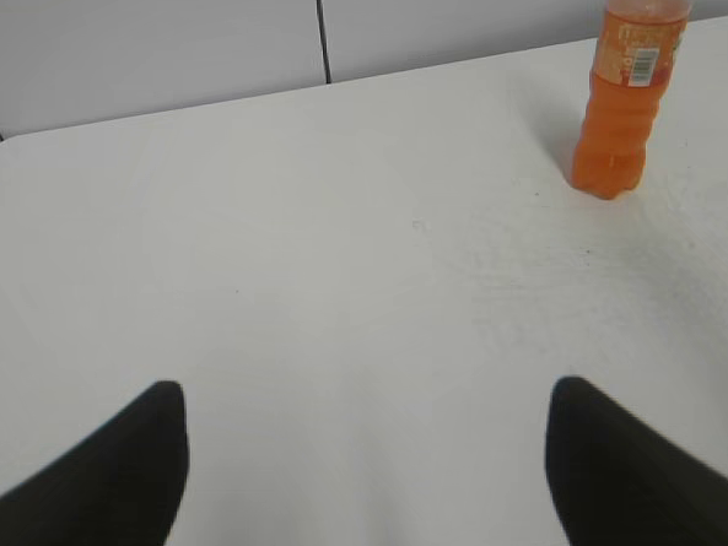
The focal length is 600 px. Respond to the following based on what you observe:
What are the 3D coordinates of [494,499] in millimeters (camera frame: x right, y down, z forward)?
(76, 133, 364)

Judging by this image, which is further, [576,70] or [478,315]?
[576,70]

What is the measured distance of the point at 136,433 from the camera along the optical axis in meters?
0.098

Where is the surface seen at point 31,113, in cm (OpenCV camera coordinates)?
(-38.0, -18.3, 68.3)

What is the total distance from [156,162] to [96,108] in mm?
136

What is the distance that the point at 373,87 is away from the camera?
27.95 inches

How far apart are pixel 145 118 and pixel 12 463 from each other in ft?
1.392

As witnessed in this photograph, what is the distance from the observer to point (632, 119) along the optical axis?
49.8 centimetres

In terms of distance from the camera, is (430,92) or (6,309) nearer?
(6,309)

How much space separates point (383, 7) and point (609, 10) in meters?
0.299

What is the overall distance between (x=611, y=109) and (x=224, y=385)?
1.243ft

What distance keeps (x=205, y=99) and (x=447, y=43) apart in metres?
0.304

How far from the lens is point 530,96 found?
671 mm

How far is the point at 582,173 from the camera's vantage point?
1.782 ft

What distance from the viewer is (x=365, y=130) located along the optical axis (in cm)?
64.6

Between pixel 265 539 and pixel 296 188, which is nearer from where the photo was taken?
pixel 265 539

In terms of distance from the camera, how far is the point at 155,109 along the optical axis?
0.714 meters

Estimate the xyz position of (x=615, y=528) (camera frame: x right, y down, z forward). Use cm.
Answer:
(3.8, 3.8, 9.5)

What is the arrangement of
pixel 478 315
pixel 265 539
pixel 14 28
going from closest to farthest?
1. pixel 265 539
2. pixel 478 315
3. pixel 14 28

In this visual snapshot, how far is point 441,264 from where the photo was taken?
1.637ft

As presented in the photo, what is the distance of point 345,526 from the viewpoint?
359 millimetres

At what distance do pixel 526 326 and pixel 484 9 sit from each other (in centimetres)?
44.8

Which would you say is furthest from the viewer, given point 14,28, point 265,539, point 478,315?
point 14,28
